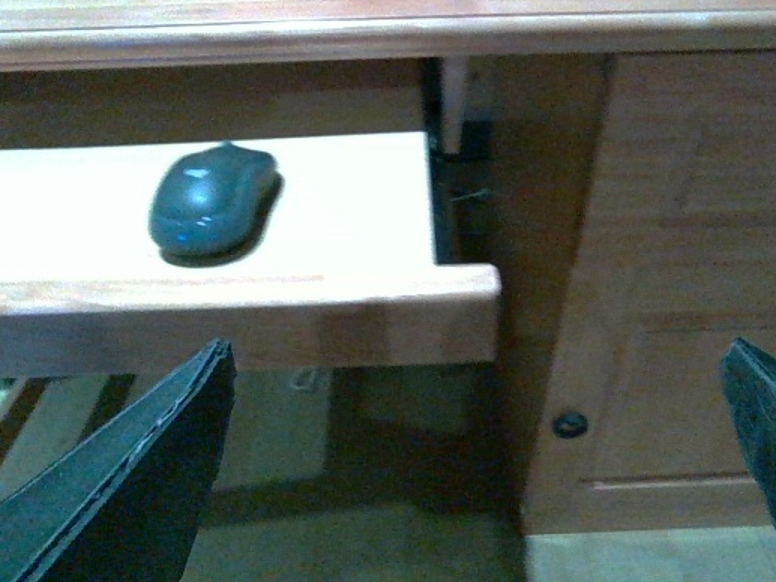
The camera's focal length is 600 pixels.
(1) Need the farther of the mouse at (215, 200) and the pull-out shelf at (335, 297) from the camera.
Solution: mouse
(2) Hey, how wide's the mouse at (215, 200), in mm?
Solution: 54
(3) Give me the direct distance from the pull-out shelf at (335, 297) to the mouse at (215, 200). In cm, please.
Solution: 9.0
